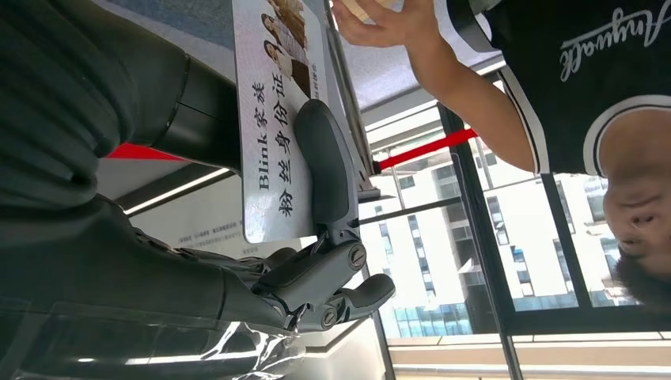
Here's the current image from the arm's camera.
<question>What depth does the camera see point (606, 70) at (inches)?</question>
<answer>About 25.6 in from the camera.</answer>
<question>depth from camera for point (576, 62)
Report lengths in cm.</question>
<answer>About 67.7 cm from the camera.</answer>
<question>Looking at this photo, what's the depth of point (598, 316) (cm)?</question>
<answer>Depth: 287.8 cm.</answer>
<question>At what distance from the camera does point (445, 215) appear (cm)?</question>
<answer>Looks like 376.2 cm.</answer>
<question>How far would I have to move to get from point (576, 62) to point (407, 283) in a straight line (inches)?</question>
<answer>They're about 137.2 in apart.</answer>
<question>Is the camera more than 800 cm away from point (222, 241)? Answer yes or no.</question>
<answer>No.</answer>
